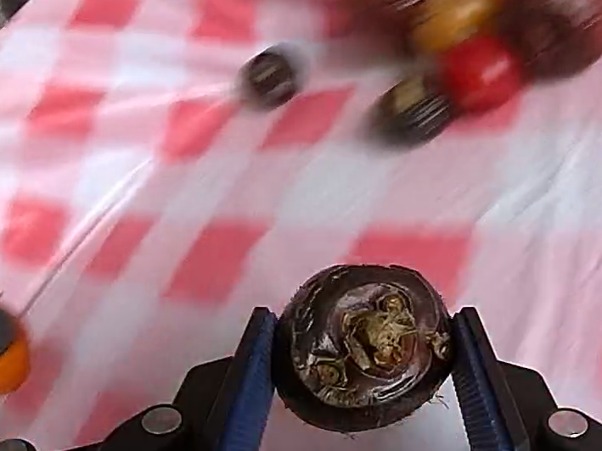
Question: In the OpenGL convention, where the camera looks down the negative z axis, which object has a z value nearer to zero, the dark brown wrinkled fruit at 362,337 or the red tomato at 481,74?
Answer: the dark brown wrinkled fruit

Question: If you sort the dark brown wrinkled fruit at 362,337 and the red tomato at 481,74 by negative x ascending, which is at index 0, the red tomato at 481,74 or the dark brown wrinkled fruit at 362,337?
Answer: the red tomato

Question: First claim: the dark brown wrinkled fruit at 362,337 is closer to the camera than the red tomato at 481,74. Second claim: the red tomato at 481,74 is closer to the camera than the dark brown wrinkled fruit at 362,337. Which should be rejected, the first claim or the second claim?
Answer: the second claim

Question: If this photo were mirrored horizontally, which would appear on the left, the red tomato at 481,74 or the dark brown wrinkled fruit at 362,337?
Answer: the red tomato

